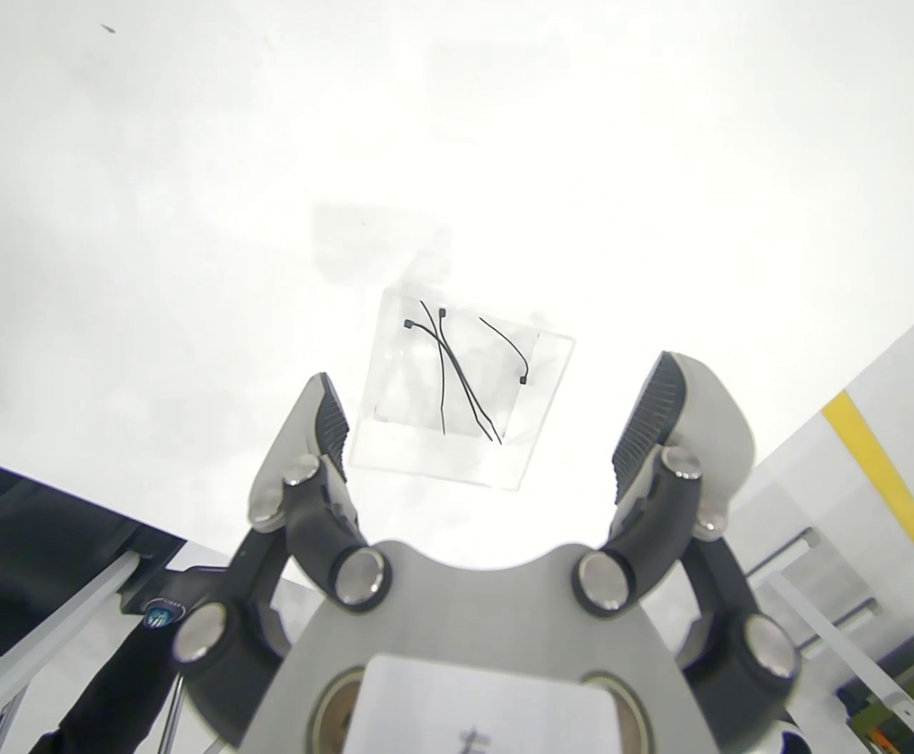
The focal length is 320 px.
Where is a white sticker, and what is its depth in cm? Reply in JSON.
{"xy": [414, 705], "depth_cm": 4.2}
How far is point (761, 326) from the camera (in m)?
0.214
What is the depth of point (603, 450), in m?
0.231
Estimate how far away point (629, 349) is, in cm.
20.7
